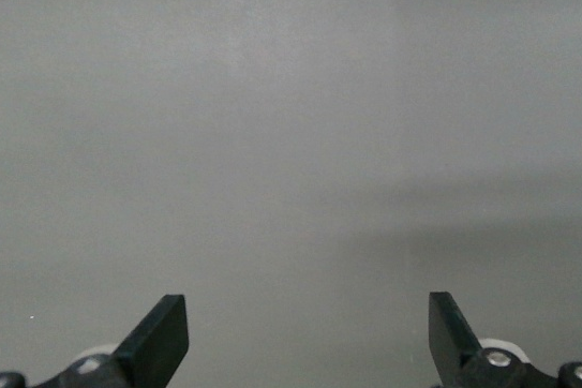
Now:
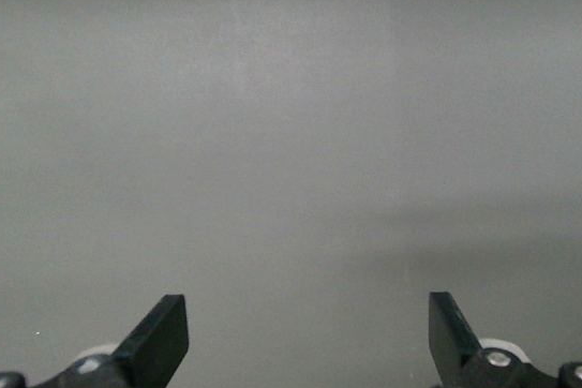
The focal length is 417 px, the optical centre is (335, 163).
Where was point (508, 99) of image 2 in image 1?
[514, 76]
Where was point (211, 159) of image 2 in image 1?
[205, 139]
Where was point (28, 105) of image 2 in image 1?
[12, 84]
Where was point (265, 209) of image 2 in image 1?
[261, 191]
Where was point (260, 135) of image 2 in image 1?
[256, 115]
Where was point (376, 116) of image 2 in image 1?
[377, 94]
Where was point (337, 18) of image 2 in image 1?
out of view
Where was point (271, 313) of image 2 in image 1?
[269, 297]
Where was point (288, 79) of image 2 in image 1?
[285, 56]
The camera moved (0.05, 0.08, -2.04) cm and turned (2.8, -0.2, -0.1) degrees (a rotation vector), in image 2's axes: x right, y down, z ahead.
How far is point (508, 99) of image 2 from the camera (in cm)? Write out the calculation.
Same point in image 1: (514, 76)
Lens distortion: small
With the camera's turn undone = (514, 76) rotated by (-2.8, 0.2, 0.1) degrees = (514, 97)
Disparity in x = 514 − 508 = 6 px, too small to triangulate
Depth ≈ 56.5 cm
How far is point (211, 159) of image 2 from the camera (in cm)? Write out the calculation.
Same point in image 1: (205, 139)
Lens distortion: small
With the camera's turn undone = (205, 139) rotated by (-2.8, 0.2, 0.1) degrees = (207, 159)
Disparity in x = 207 − 211 = -4 px, too small to triangulate
Depth ≈ 58.5 cm
